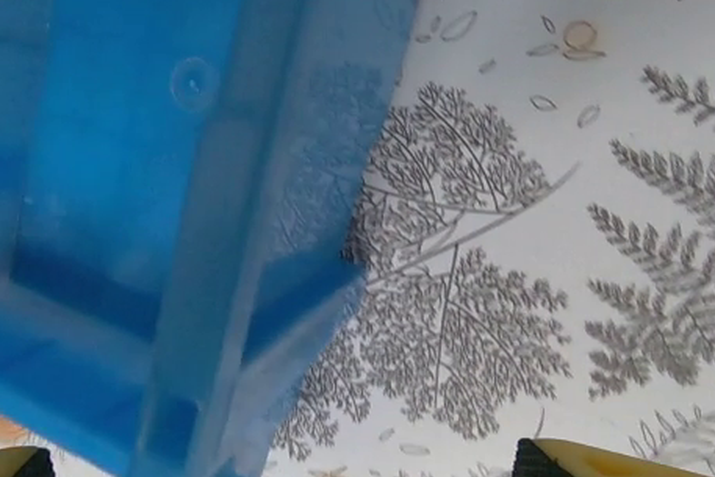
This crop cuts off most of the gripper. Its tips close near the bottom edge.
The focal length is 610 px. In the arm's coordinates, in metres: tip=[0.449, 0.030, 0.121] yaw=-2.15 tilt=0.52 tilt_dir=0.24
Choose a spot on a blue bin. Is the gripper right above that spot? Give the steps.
Blue bin: at (79, 94)
Where the gripper would land: (411, 323)
Error right in the picture ≈ -0.117 m
Error up in the picture ≈ 0.076 m
Picture right, in the arm's axes = (cos(yaw), sin(yaw)) = (cos(-2.15), sin(-2.15)) = (-0.547, -0.837)
Picture up, in the arm's axes = (-sin(yaw), cos(yaw)) = (0.837, -0.547)
Move = error right · picture right + error up · picture up = -0.117 · (-0.547, -0.837) + 0.076 · (0.837, -0.547) = (0.128, 0.056) m
Target = tip + move = (0.449, 0.030) + (0.128, 0.056) = (0.577, 0.086) m
Distance to move = √(0.128² + 0.056²) = 0.140 m
Lined up (within 0.02 m)? 0.140 ≥ 0.02, so no
